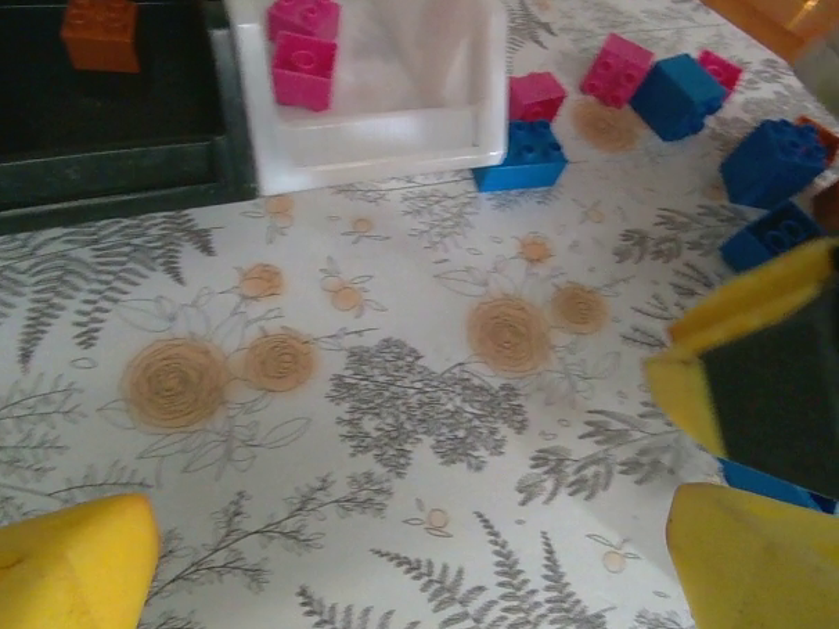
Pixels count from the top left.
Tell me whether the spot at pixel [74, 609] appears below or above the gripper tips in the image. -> below
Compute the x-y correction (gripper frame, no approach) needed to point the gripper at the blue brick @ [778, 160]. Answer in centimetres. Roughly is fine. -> right: 21 centimetres; up: 2 centimetres
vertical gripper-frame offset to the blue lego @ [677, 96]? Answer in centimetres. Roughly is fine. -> up: 5 centimetres
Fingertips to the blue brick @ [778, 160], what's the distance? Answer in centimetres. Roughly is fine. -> 32 centimetres
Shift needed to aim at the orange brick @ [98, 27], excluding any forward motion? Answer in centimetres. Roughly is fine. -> left: 15 centimetres; up: 9 centimetres
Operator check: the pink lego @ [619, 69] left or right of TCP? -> right
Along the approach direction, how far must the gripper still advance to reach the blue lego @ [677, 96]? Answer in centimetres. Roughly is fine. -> 28 centimetres
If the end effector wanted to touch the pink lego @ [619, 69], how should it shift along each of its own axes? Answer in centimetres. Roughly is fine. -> right: 13 centimetres; up: 7 centimetres; forward: 29 centimetres
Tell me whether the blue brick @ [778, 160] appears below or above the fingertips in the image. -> above
